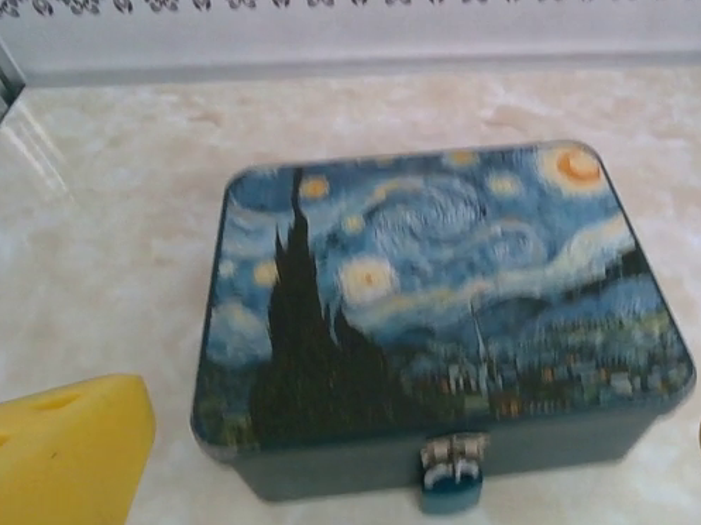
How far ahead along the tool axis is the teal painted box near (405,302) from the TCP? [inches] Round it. 4 in
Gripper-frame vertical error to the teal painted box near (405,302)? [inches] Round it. 2 in down
